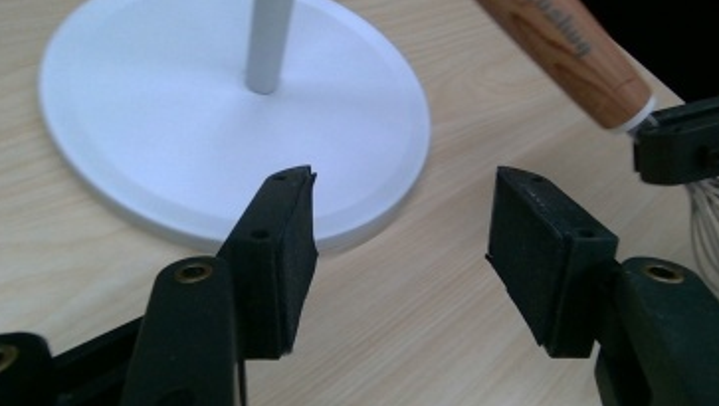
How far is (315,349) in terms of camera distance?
18.7 centimetres

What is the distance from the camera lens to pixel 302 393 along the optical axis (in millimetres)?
177

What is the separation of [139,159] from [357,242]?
4.33 inches

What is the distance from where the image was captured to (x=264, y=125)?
0.763 feet

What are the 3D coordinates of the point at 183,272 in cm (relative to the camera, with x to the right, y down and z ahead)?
(-2.9, 1.2, 7.3)

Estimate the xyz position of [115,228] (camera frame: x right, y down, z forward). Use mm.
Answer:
(-106, 11, 192)

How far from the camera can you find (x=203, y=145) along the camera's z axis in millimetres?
215

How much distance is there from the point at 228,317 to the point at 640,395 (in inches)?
2.53

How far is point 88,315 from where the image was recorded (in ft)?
0.559

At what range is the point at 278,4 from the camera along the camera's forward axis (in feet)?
0.668

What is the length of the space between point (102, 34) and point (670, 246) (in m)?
0.380

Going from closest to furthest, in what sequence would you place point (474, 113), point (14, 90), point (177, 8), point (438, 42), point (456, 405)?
1. point (456, 405)
2. point (14, 90)
3. point (177, 8)
4. point (474, 113)
5. point (438, 42)

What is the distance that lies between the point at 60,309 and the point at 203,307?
0.142 m

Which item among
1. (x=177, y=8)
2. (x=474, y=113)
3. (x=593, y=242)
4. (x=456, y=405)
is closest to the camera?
(x=593, y=242)

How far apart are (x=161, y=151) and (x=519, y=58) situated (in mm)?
300

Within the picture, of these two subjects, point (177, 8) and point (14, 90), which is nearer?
point (14, 90)

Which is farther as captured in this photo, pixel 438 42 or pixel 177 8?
pixel 438 42

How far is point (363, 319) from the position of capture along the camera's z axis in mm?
201

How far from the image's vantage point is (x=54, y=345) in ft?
0.532

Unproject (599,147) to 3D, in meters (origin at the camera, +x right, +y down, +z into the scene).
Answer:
(0.189, -0.044, 0.330)

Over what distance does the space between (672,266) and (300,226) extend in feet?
0.225

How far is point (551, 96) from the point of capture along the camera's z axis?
0.349 m

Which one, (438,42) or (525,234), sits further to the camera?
(438,42)
